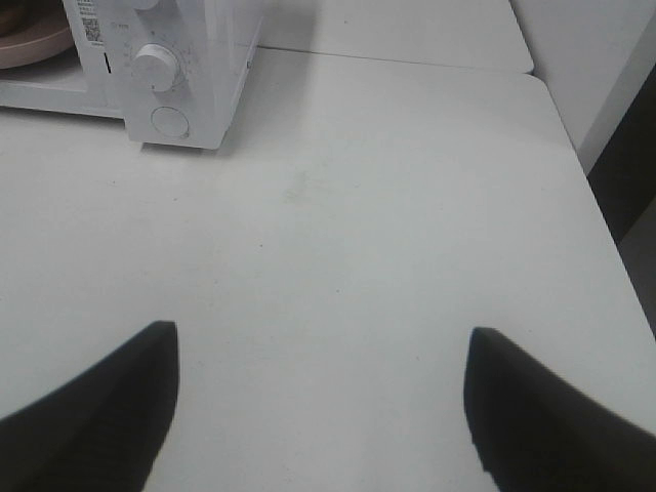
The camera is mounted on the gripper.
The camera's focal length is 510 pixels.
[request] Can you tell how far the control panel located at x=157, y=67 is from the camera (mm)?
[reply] The distance between the lens and the control panel located at x=157, y=67 is 440 mm.
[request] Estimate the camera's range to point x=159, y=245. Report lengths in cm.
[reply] Relative to the camera, point x=159, y=245 sits at a depth of 45.1 cm.
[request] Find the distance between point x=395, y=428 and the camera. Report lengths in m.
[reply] The range from the camera to point x=395, y=428 is 0.349 m.
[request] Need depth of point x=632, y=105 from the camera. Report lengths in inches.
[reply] From where the picture was taken, point x=632, y=105 is about 21.8 in away.
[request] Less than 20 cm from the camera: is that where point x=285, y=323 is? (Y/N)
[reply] N
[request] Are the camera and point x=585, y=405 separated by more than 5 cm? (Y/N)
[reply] Y
